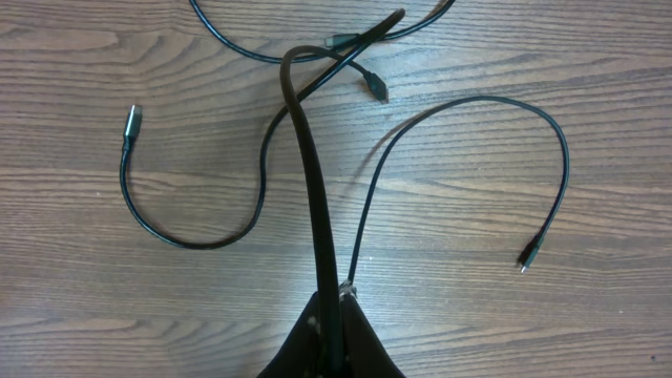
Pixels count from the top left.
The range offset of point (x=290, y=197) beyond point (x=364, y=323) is 0.259 m.
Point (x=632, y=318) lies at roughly 0.376 m from the camera.
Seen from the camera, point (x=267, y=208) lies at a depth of 0.334 m.
